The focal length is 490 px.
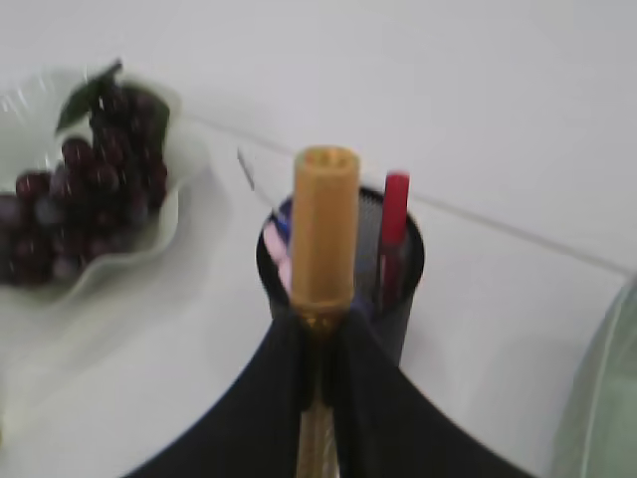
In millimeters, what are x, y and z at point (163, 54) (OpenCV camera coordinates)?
(-169, -179, 528)

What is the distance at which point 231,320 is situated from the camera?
33.3 cm

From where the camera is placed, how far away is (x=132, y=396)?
0.305 meters

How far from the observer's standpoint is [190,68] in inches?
20.10

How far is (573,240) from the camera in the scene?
35.6 cm

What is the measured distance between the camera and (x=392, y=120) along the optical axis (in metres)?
0.444

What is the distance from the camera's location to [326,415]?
0.368ft

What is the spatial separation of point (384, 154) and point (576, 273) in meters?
0.172

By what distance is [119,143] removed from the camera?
339 millimetres

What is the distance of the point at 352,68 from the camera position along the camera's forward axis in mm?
495

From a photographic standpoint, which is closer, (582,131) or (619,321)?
(619,321)

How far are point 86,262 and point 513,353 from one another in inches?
10.90

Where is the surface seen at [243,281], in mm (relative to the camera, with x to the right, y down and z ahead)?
(-56, 44, 351)

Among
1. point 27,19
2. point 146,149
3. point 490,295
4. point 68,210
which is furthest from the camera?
point 27,19

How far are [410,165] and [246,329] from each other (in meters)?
0.191

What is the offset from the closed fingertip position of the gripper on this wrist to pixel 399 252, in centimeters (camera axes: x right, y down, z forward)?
(4.1, -1.0, 12.2)

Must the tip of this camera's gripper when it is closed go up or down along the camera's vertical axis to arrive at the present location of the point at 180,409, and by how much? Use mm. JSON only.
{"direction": "down", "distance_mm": 89}

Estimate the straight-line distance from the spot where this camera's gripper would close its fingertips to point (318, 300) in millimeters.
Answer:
22

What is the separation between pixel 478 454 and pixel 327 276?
0.045 m

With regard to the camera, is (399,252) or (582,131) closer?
(399,252)

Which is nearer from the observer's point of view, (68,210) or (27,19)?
(68,210)

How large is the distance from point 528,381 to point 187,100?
0.380 m

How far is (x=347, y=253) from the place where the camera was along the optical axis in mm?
100

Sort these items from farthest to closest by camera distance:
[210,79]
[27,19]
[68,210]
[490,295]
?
[27,19] > [210,79] > [490,295] > [68,210]

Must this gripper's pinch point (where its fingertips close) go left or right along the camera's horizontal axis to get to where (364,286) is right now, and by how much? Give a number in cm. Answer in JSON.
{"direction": "right", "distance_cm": 2.3}

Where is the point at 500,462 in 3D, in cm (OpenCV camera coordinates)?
(2.2, 3.0, 6.2)

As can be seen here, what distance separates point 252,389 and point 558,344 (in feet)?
0.929
